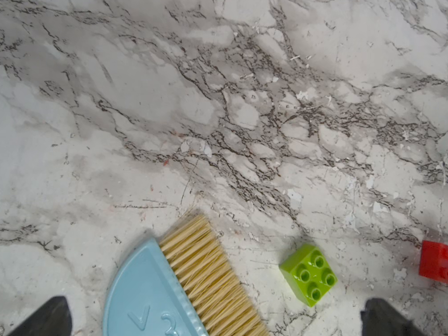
Input: In the real world, how wide is the green brick at [306, 271]? Give it in centimetres.
Output: 3.4
